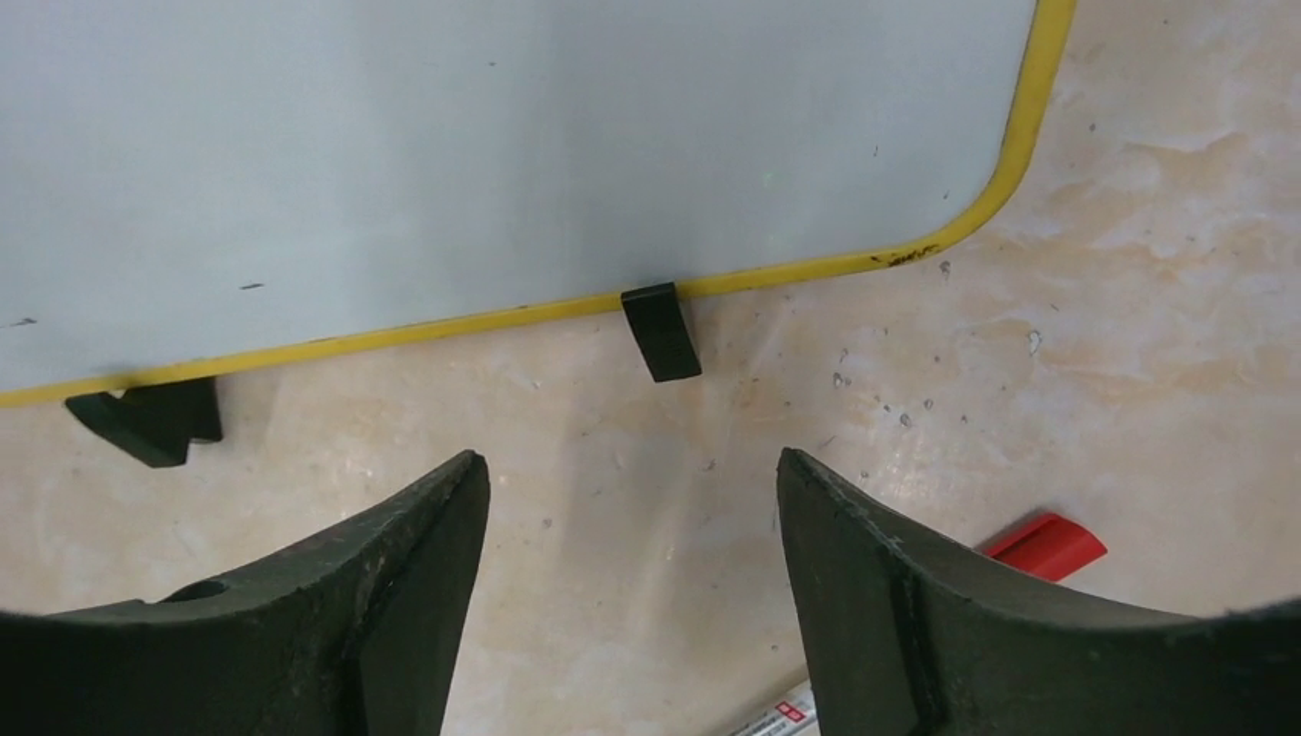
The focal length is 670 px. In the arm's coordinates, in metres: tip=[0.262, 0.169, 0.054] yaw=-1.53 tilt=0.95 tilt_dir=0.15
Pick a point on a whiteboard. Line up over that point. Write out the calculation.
Whiteboard: at (304, 169)
Spot straight below the gripper: (657, 454)
Gap right in the picture ~ -0.060 m
Gap up in the picture ~ 0.057 m
Picture right, in the arm's axes = (cos(yaw), sin(yaw)) = (cos(-1.53), sin(-1.53)) = (0.041, -0.999)
Picture up, in the arm's axes = (-sin(yaw), cos(yaw)) = (0.999, 0.041)
Move = gap right * picture right + gap up * picture up = -0.060 * (0.041, -0.999) + 0.057 * (0.999, 0.041) = (0.054, 0.062) m
Goal = tip + move = (0.262, 0.169) + (0.054, 0.062) = (0.316, 0.231) m
Length of the move = sqrt(0.054**2 + 0.062**2) = 0.082 m
Lined up before moving (within 0.02 m)? 0.082 >= 0.02, so no
